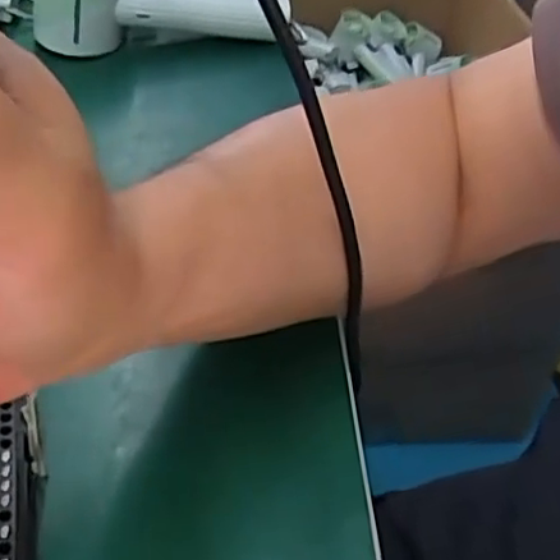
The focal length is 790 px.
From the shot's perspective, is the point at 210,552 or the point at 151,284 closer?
the point at 151,284

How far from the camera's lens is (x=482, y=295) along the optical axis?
426mm

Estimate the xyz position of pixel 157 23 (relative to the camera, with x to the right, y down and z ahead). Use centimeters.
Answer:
(-8.3, -17.5, 52.3)

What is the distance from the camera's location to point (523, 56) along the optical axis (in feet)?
1.188

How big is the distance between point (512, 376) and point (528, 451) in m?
0.039

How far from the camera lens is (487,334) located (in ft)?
1.414

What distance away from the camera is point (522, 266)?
1.378 ft

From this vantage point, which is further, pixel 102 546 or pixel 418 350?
pixel 418 350

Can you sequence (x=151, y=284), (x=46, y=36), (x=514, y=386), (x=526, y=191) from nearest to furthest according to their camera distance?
(x=151, y=284)
(x=526, y=191)
(x=514, y=386)
(x=46, y=36)

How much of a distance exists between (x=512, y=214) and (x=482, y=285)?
0.062m

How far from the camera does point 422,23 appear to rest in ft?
4.798

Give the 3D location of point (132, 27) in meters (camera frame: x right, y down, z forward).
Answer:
(-0.104, -0.178, 0.536)

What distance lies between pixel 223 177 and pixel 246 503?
0.401ft

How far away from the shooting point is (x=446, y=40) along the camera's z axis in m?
1.484

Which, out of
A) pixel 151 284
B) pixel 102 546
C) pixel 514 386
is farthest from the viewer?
pixel 514 386

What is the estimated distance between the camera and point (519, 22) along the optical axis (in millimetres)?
1433

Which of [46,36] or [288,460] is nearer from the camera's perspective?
[288,460]

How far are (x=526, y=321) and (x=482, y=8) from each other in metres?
1.134

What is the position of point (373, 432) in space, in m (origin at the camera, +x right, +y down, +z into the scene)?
(0.049, 0.081, 0.438)

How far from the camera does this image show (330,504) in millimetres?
293

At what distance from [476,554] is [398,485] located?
5.0 cm

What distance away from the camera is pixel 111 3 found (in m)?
0.506

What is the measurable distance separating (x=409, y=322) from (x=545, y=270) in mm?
72
